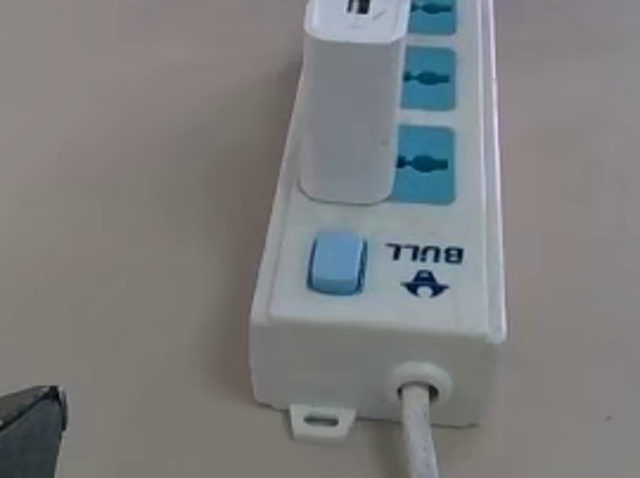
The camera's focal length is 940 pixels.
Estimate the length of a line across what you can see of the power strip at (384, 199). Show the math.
True span ≈ 5.6 cm
Endpoints: (276, 199), (498, 199)
Span in the image = 498 − 276 = 222 px
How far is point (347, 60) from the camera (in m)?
0.204
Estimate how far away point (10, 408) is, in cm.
9.1
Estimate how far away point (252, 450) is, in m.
0.227
